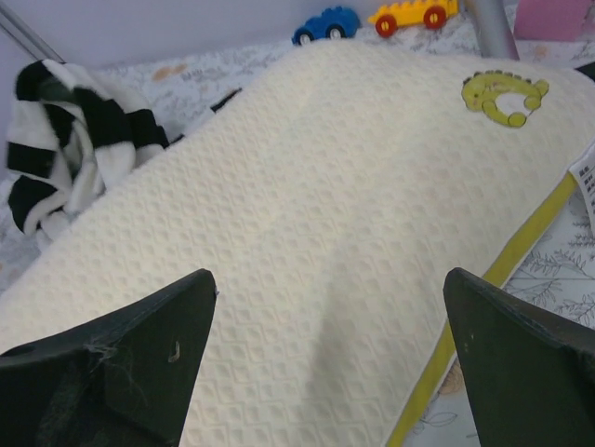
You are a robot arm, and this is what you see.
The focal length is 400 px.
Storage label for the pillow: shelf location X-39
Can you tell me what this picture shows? A gripper's two dark fingers are in front of a large cream-coloured, textured pillow on a speckled surface, with a black and white striped cloth, toy vehicles and a pink object around it.
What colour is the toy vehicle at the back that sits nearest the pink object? It is yellow with red wheels.
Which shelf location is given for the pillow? The pillow's shelf location is X-39.
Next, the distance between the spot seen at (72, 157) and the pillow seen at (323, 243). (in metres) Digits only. 0.341
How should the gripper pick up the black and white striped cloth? Pinch a raised fold of the cloth and lift it slowly so it doesn't drag other things along.
